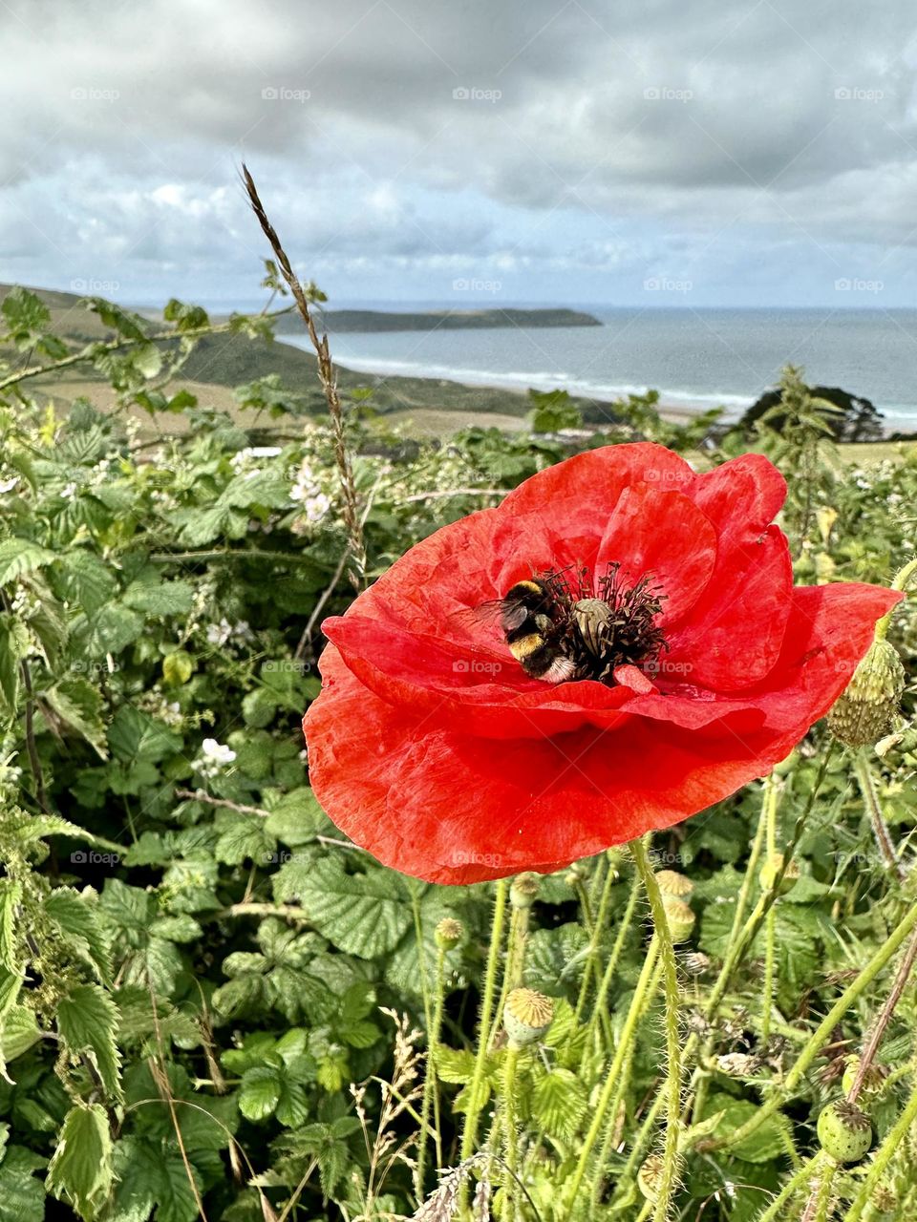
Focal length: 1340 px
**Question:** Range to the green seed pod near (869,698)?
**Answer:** 20.4 cm

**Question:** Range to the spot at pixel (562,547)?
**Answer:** 22.9 cm

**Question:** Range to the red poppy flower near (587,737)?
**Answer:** 19.4 cm

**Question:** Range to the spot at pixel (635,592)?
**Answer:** 21.7 cm

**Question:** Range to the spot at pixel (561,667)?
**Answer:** 20.5 cm

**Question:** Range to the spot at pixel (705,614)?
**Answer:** 21.2 cm

